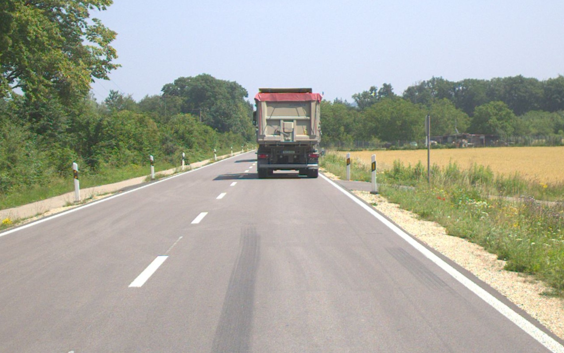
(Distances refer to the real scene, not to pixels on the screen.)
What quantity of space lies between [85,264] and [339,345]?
335 inches

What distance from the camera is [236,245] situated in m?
22.0

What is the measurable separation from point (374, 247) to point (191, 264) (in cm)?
365

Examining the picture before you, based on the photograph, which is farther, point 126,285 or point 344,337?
point 126,285

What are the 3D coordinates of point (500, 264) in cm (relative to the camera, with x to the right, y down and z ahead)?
(284, 113, 1974)

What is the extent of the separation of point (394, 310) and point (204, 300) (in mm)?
1844

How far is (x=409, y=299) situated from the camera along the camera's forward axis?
1469 cm

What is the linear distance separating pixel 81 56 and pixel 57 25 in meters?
2.80

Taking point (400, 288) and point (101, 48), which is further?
point (101, 48)

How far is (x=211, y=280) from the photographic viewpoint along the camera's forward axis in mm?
16410

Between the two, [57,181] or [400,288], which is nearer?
[400,288]

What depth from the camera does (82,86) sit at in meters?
76.9

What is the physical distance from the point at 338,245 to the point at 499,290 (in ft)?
20.9

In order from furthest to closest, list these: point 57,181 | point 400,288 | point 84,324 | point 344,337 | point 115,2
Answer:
point 115,2
point 57,181
point 400,288
point 84,324
point 344,337

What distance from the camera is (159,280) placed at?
16.5m

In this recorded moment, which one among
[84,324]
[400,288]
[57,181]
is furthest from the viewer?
[57,181]

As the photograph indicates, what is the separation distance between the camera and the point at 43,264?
63.6 feet

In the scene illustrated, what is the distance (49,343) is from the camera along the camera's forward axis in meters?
11.6

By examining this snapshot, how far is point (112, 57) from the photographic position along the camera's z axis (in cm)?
7663

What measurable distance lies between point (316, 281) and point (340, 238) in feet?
23.3

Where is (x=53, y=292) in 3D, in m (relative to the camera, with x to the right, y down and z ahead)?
(-2.34, 1.17, 15.57)

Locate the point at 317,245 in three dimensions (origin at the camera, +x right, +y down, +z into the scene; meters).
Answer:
(0.51, 0.98, 21.72)

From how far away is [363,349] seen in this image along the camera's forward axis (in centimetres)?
1119
